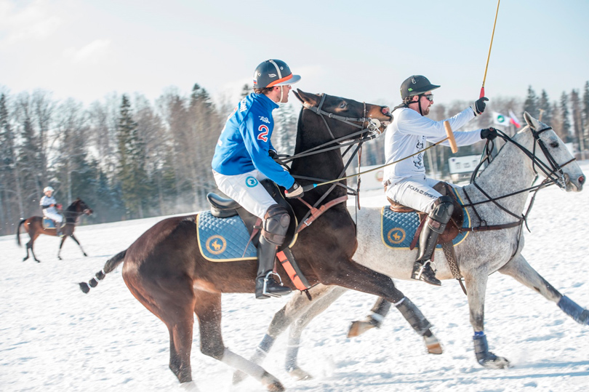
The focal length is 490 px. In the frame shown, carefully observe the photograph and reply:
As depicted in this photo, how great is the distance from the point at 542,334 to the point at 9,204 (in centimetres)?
4441

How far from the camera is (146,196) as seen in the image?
4197 cm

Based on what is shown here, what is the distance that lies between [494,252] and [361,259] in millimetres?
1258

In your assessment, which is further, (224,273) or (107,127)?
(107,127)

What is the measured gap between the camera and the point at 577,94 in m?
77.5

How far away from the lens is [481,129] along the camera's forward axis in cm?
507

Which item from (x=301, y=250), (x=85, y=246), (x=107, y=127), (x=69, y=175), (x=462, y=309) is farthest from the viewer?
(x=107, y=127)

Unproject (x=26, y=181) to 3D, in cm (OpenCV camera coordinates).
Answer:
(-2199, -119, 4044)

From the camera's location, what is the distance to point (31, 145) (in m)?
41.2

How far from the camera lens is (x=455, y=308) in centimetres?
615

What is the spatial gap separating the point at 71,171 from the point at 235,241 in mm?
41250

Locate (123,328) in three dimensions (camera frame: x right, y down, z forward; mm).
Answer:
(-2477, 1914, 7129)

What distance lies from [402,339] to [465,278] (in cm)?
107

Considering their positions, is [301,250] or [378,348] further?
[378,348]

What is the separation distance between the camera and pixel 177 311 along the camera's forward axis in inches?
173

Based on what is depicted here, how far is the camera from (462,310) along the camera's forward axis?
5992 mm

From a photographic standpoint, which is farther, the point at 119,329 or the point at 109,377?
the point at 119,329

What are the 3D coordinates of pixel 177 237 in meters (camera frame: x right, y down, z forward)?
(-1.06, 0.38, 4.46)

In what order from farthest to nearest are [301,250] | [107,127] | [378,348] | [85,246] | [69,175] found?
[107,127]
[69,175]
[85,246]
[378,348]
[301,250]

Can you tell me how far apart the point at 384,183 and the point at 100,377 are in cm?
363

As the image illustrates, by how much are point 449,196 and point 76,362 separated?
462 cm

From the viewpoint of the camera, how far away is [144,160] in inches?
1704

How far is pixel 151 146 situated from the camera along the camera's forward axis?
148 ft
